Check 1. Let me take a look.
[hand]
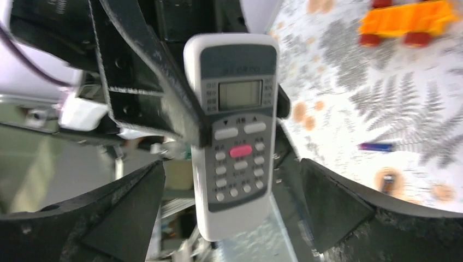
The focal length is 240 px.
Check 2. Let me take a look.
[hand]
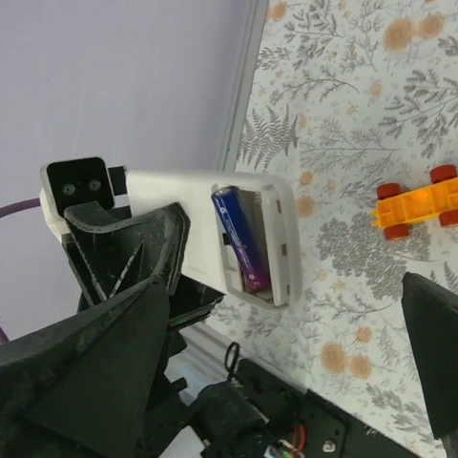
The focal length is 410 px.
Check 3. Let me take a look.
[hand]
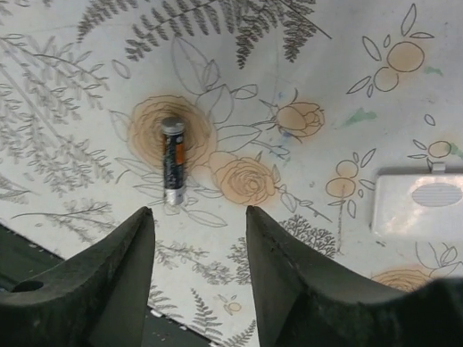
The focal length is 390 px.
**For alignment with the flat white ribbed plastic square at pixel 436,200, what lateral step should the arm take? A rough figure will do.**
right: 10cm

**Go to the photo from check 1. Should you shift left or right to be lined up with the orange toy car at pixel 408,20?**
right

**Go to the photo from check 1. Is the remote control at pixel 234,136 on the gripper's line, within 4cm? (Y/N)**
Y

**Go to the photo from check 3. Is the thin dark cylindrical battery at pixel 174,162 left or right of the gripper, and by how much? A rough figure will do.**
left: 1cm

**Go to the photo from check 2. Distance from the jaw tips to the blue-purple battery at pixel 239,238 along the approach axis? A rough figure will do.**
2cm

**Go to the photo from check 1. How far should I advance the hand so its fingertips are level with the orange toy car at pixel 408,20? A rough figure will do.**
20cm

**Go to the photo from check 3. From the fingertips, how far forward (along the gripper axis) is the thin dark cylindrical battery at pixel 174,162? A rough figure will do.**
3cm

